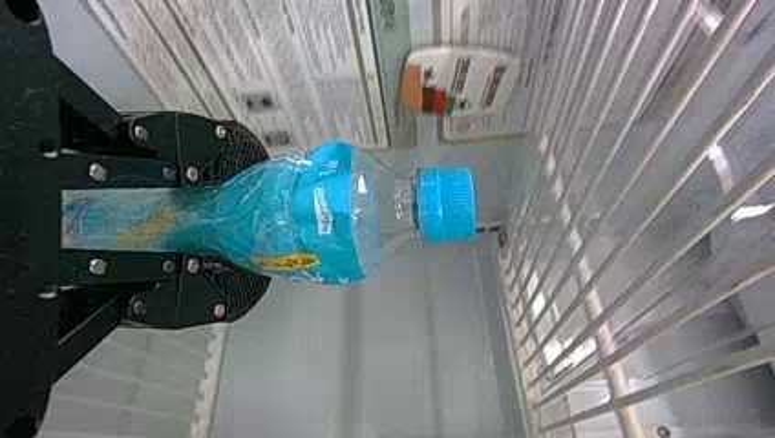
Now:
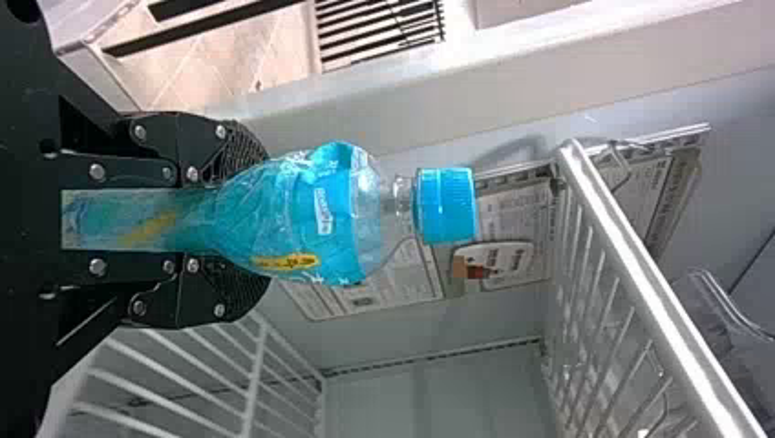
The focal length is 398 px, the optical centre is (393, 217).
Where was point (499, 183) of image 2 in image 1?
out of view
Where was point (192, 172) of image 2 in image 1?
moved
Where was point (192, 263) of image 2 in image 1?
moved
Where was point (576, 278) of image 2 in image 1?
[583, 85]
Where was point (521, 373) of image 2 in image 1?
[473, 266]
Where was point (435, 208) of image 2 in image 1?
moved
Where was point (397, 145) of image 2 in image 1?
out of view
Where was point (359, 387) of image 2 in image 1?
hidden
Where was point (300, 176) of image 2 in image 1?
moved
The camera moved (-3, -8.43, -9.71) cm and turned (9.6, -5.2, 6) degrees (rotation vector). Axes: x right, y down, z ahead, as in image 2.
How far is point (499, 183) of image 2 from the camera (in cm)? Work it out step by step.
Match in image 1: out of view, so can't triangulate
Depth ≈ 28.5 cm
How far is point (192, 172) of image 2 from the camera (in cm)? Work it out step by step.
Match in image 1: it moved, so can't triangulate
Depth ≈ 13.1 cm
